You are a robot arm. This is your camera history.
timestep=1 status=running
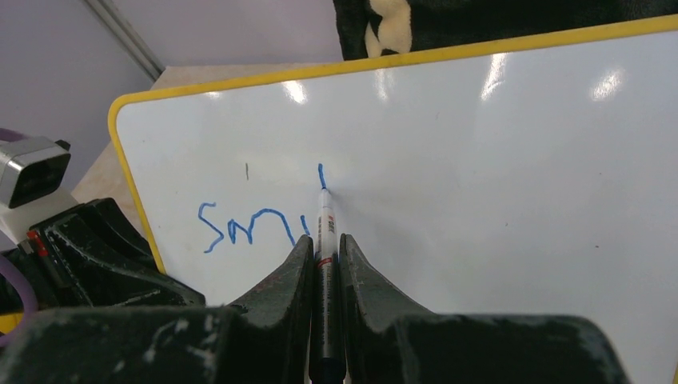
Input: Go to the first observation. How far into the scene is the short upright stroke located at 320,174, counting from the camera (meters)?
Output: I'd estimate 0.204 meters.
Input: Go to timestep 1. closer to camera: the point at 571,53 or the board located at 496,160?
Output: The point at 571,53 is the nearer one.
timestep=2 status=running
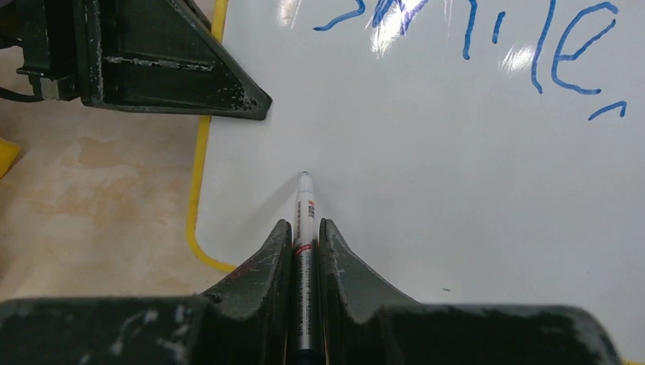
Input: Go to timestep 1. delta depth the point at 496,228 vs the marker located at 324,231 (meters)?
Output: 0.033 meters farther.
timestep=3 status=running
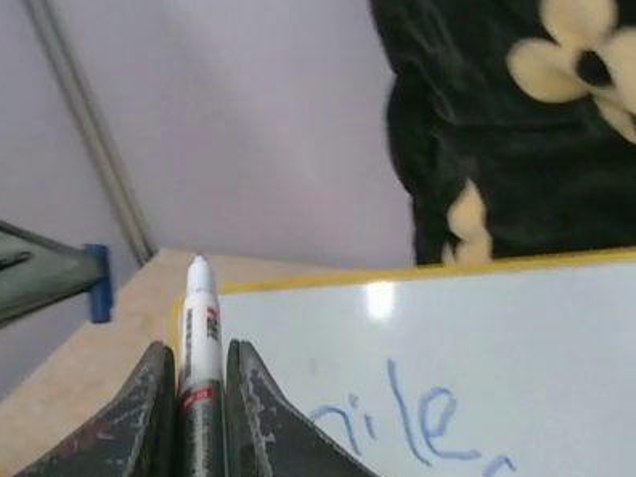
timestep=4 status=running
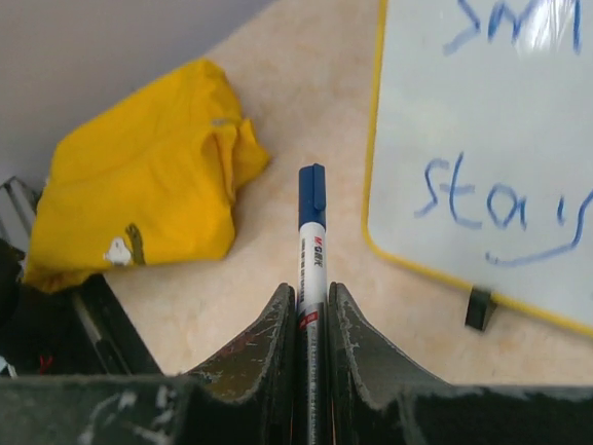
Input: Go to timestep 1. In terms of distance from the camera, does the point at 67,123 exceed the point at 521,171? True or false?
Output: True
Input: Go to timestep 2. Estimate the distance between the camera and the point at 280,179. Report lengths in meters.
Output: That's 0.223 meters.
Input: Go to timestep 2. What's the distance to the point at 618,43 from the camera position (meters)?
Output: Around 0.178 meters.
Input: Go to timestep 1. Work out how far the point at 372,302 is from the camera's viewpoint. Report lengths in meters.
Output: About 0.080 meters from the camera.
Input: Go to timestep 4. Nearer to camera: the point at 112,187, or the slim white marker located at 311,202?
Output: The slim white marker located at 311,202 is the nearer one.
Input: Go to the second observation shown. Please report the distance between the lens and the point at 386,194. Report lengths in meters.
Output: Estimated at 0.223 meters.
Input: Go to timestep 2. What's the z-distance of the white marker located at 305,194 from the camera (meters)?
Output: I'd estimate 0.171 meters.
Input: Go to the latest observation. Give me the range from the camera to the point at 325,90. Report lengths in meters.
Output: I'd say 0.543 meters.
